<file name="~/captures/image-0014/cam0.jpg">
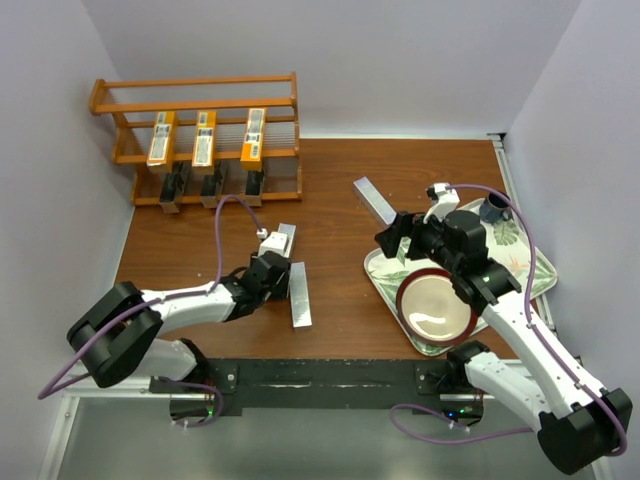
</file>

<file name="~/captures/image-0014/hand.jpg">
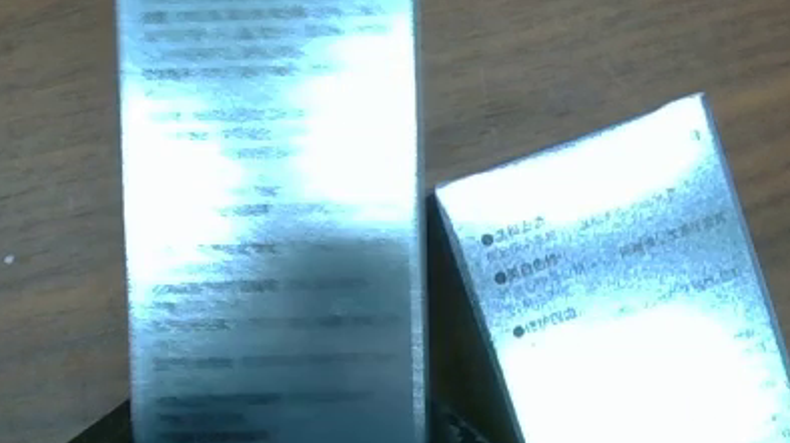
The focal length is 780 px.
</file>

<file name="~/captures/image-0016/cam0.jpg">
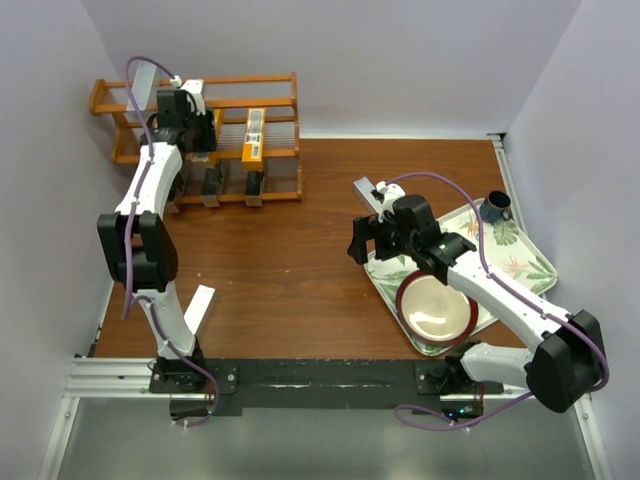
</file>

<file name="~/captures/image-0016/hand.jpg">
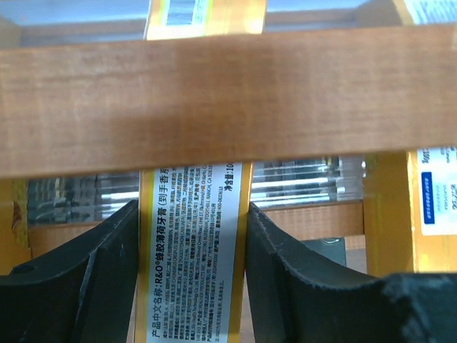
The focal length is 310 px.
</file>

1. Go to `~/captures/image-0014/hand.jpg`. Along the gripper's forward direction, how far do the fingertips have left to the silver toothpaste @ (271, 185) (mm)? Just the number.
8
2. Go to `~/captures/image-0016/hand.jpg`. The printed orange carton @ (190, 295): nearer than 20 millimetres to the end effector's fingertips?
Nope
